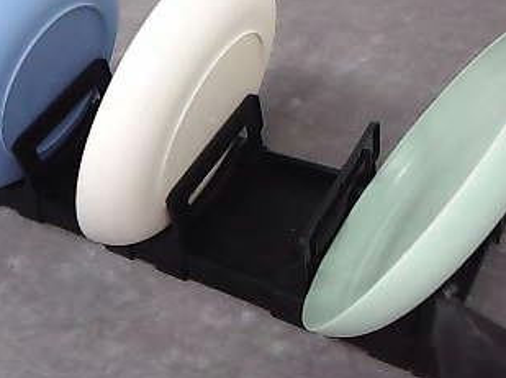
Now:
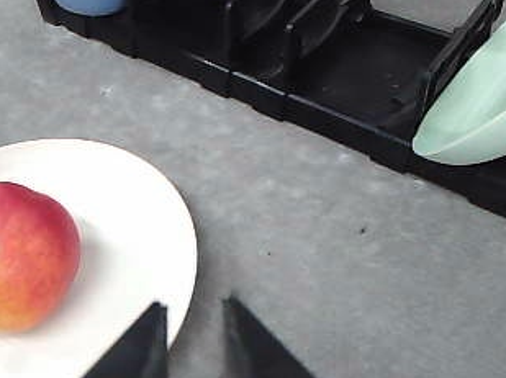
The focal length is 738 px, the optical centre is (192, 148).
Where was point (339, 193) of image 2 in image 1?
[244, 358]
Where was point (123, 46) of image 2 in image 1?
[30, 213]
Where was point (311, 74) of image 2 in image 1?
[213, 226]
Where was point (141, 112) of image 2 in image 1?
[49, 284]
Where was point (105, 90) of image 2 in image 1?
[13, 263]
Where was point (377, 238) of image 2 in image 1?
out of view
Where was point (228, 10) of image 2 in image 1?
hidden
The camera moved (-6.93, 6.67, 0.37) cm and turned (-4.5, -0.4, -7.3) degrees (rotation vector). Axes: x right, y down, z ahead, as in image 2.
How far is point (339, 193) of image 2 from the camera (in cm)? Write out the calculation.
In image 1: (244, 358)
Lens distortion: small
With the camera's turn undone = (244, 358) rotated by (4.5, 0.4, 7.3) degrees = (225, 302)
Disparity in x = 225 - 339 = -114 px
Pixels from centre = 225 - 192 = 33 px
Depth = (focal length * move right - pixels from centre * move ahead) / disparity = (738 * (-6.93) - 33 * 0.37) / (-114) = (-5114.34 - 12.21) / (-114) = -5126.55 / (-114) = 45.0 cm
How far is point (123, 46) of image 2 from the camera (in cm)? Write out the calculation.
In image 1: (30, 213)
Lens distortion: small
With the camera's turn undone = (30, 213) rotated by (4.5, 0.4, 7.3) degrees = (33, 134)
Disparity in x = 33 - 123 = -90 px
Pixels from centre = 33 - 192 = -159 px
Depth = (focal length * move right - pixels from centre * move ahead) / disparity = (738 * (-6.93) - (-159) * 0.37) / (-90) = (-5114.34 - (-58.83)) / (-90) = -5055.51 / (-90) = 56.2 cm
